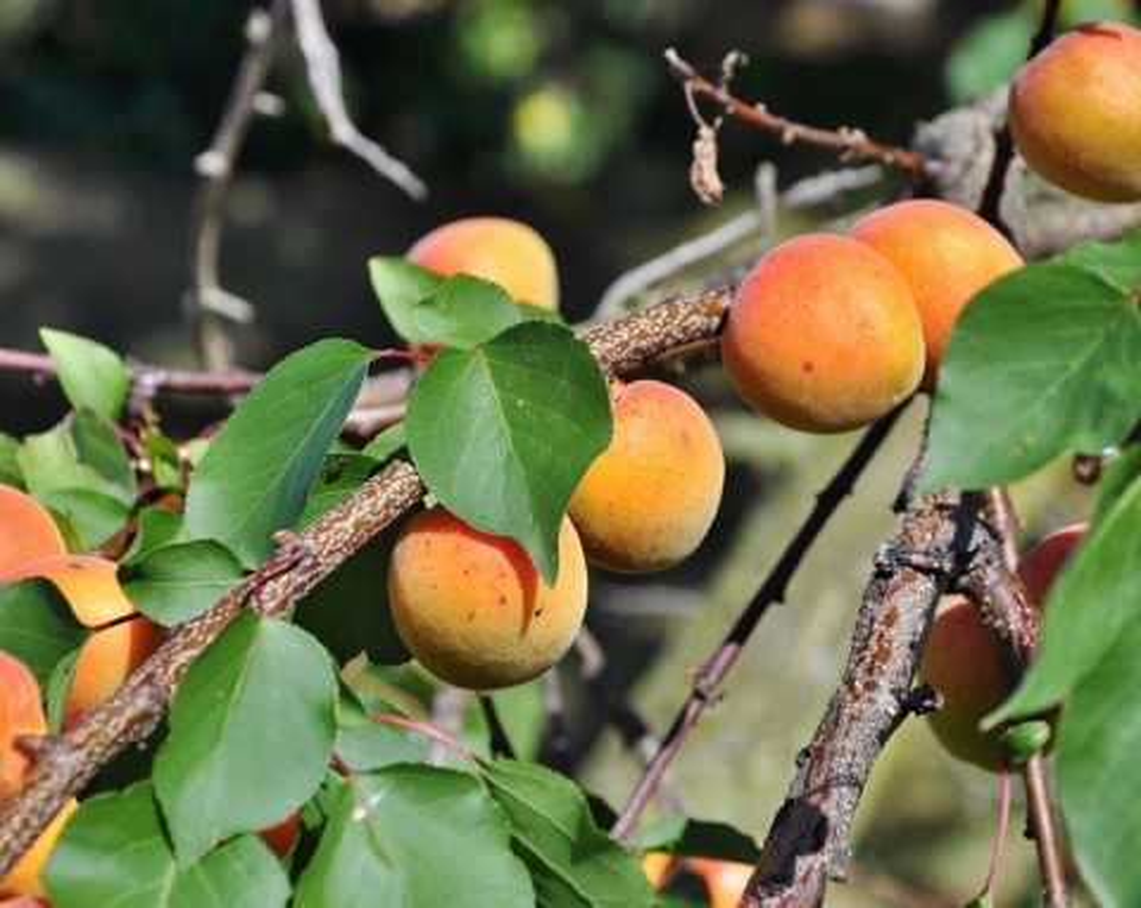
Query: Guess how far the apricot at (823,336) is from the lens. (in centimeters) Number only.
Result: 62.7
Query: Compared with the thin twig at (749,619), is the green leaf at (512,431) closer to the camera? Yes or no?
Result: yes
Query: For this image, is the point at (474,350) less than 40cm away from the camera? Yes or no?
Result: no
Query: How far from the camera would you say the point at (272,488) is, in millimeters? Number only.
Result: 614
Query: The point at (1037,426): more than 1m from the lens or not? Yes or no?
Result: no
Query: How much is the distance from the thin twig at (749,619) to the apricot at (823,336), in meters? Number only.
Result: 0.177
